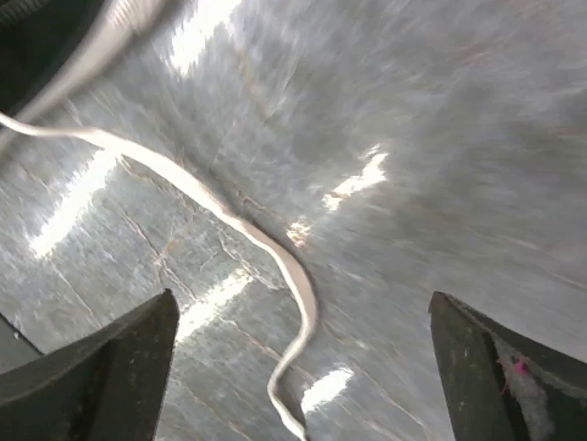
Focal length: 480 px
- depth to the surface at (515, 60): 16.1 cm
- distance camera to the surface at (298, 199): 20.9 cm
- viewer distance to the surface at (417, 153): 18.4 cm
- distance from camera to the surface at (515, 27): 15.7 cm
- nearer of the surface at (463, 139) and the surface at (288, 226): the surface at (463, 139)
